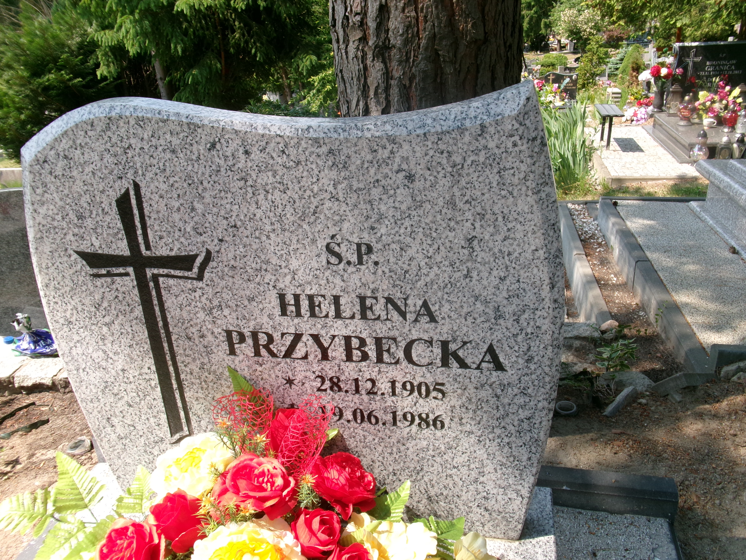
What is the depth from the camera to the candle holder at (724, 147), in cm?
550.6
